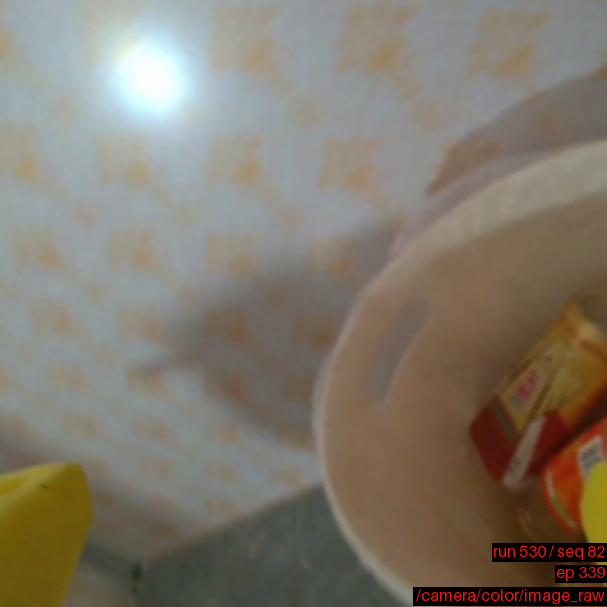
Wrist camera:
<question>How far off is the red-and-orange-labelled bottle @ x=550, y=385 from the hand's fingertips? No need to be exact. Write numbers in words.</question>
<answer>Ten inches</answer>
